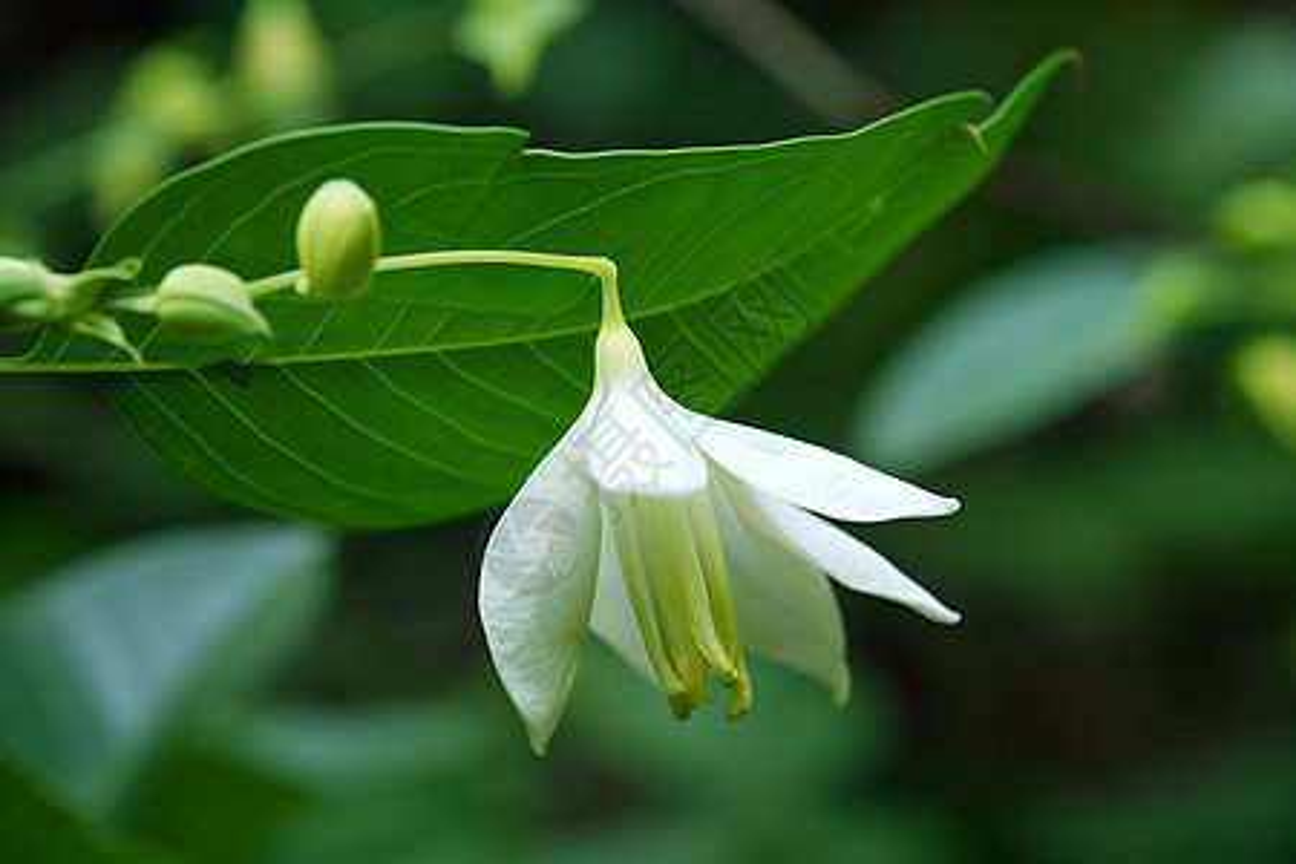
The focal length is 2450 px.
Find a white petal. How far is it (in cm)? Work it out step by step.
Location: (542, 583)
Edge pixels: (531, 744), (591, 401)
Span in the image = √((591 - 531)² + (744 - 401)²) = 348 px
Physical span ≈ 2.4 cm
Distance from the camera = focal length × physical span / span in the image = 2450 × 2.4 / 348 = 16.9 cm
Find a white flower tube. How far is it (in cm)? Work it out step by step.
Location: (684, 551)
Edge pixels: (482, 568), (954, 505)
Span in the image = √((954 - 482)² + (568 - 505)²) = 476 px
Physical span ≈ 3.4 cm
Distance from the camera = focal length × physical span / span in the image = 2450 × 3.4 / 476 = 17.5 cm
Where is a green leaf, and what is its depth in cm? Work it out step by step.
Location: (508, 329)
Edge pixels: (24, 364), (1061, 61)
Span in the image = √((1061 - 24)² + (364 - 61)²) = 1080 px
Physical span ≈ 8.3 cm
Distance from the camera = focal length × physical span / span in the image = 2450 × 8.3 / 1080 = 18.8 cm
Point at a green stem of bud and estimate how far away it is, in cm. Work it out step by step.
Location: (468, 260)
Edge pixels: (249, 283), (614, 266)
Span in the image = √((614 - 249)² + (283 - 266)²) = 365 px
Physical span ≈ 2.6 cm
Distance from the camera = focal length × physical span / span in the image = 2450 × 2.6 / 365 = 17.5 cm
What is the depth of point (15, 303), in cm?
16.5
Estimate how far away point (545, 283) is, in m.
0.188
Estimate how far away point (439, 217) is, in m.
0.181
